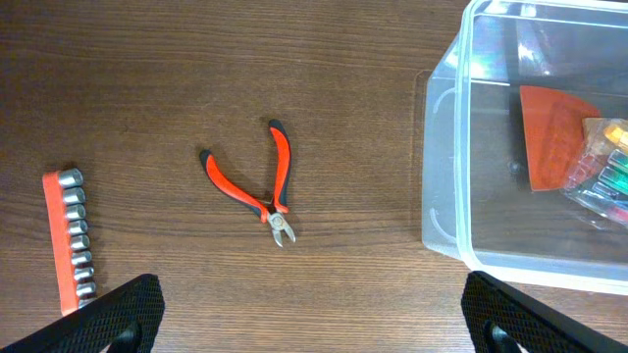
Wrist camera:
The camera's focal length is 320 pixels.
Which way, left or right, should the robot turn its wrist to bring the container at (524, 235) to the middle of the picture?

Right

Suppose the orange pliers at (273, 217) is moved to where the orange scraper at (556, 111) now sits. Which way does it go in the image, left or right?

Right

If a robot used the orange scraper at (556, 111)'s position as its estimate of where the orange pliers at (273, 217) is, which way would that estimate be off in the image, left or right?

Right

